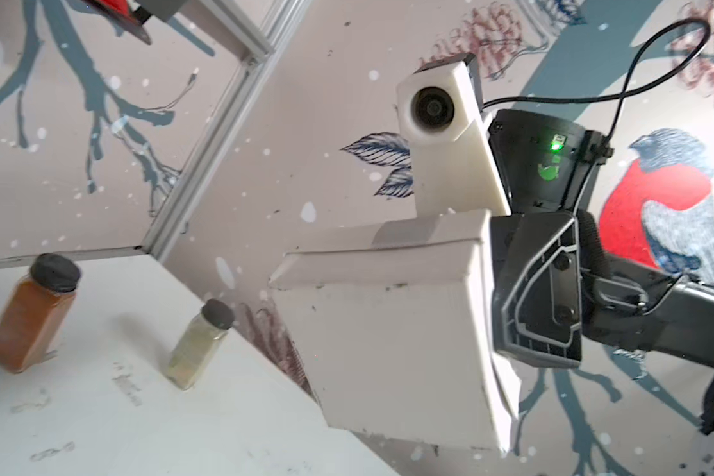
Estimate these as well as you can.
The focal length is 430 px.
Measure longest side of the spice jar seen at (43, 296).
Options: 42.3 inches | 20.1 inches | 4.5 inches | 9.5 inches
4.5 inches
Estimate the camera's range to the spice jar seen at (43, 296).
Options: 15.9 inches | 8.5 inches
15.9 inches
